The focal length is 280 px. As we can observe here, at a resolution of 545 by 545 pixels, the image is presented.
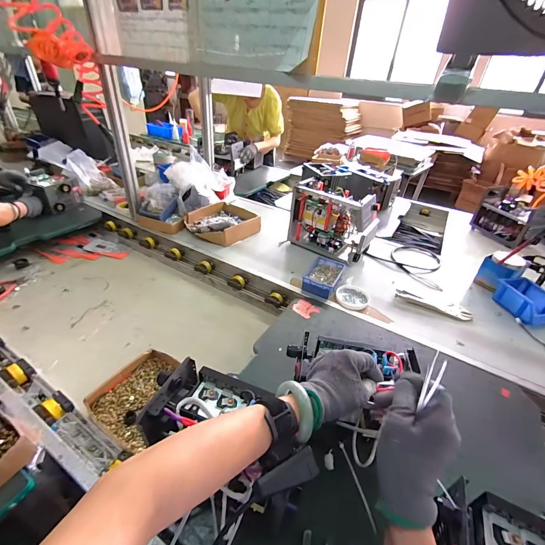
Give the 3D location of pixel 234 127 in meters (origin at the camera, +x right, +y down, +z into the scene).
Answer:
(-0.255, -0.980, 1.918)

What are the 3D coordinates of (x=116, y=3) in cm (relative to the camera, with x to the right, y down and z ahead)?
(-40.4, -69.8, 73.6)

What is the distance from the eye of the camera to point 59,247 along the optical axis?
1.112 meters

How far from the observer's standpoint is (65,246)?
112.0 centimetres

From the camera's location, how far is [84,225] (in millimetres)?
1210

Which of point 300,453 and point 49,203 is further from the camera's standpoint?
point 49,203

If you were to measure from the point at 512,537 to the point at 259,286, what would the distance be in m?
0.740

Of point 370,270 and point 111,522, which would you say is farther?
point 370,270

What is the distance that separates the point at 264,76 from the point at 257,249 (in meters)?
0.589

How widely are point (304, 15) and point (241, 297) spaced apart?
718 mm

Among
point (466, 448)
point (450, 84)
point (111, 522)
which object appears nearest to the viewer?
point (111, 522)

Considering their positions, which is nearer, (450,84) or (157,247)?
(450,84)

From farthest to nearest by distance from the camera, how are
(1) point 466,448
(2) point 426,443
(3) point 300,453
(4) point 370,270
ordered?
(4) point 370,270 > (1) point 466,448 > (3) point 300,453 > (2) point 426,443

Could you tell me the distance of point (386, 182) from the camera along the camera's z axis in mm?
1386

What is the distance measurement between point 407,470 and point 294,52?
71.7 centimetres

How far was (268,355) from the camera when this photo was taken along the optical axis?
26.38 inches

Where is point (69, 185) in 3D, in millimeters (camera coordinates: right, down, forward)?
(-871, -371, 1214)

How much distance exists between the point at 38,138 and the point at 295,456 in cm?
231.6

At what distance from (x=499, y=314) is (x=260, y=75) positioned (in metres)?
0.924

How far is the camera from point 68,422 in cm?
56.4

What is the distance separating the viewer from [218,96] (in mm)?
1780

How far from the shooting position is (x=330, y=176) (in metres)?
1.405

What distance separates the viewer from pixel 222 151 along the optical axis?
5.641ft
